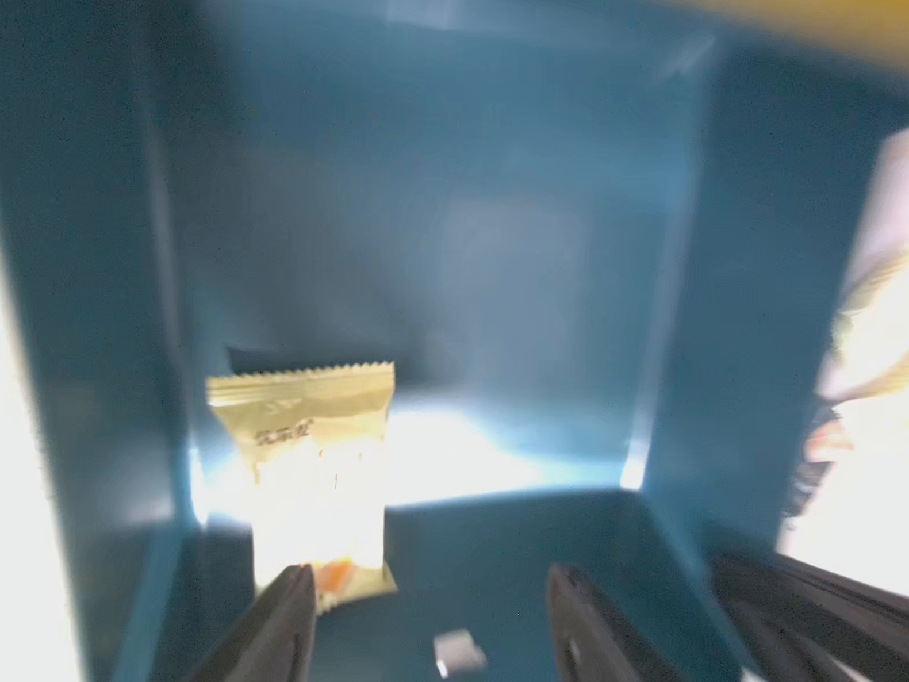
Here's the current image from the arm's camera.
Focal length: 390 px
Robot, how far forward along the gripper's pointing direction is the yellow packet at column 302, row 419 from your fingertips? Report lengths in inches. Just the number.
1.8
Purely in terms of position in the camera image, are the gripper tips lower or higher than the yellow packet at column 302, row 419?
lower
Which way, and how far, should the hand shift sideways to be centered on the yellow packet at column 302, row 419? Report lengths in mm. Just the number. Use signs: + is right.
-38
